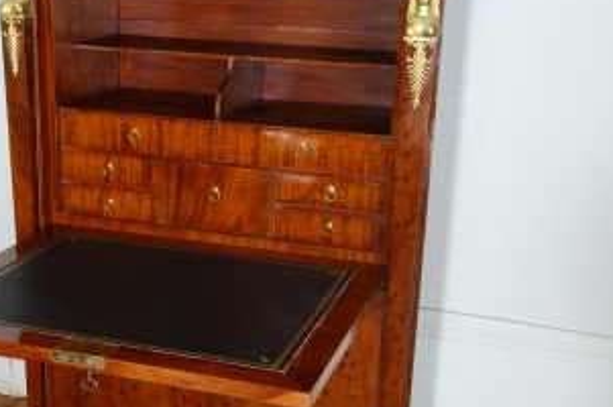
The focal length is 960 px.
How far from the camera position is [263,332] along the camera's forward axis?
1.72 m

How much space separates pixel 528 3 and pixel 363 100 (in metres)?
0.46

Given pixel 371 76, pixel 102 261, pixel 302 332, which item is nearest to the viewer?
pixel 302 332

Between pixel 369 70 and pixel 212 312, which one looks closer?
pixel 212 312

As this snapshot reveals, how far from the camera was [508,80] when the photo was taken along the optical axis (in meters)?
2.47

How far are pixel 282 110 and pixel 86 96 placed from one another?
494 mm

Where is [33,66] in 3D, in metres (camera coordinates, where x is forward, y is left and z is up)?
(2.21, 0.63, 0.32)

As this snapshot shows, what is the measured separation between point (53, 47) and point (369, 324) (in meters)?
0.97

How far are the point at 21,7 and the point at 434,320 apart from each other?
1.34 metres

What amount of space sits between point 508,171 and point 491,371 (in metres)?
0.56

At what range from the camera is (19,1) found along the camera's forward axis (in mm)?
2155

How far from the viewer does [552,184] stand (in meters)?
2.50

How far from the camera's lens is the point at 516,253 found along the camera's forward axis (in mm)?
2574

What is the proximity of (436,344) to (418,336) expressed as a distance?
0.30 m

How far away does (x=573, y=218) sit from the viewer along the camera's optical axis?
251cm

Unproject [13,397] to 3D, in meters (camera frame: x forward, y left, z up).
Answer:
(3.12, 0.97, -0.65)

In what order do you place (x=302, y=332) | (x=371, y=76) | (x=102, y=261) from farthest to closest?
(x=371, y=76)
(x=102, y=261)
(x=302, y=332)

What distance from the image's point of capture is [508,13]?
2430 millimetres

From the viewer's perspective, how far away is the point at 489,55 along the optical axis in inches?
97.0

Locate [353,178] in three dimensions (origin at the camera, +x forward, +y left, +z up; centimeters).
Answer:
(212, -10, 5)

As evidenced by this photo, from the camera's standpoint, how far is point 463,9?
230cm

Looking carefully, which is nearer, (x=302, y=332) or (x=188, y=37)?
(x=302, y=332)
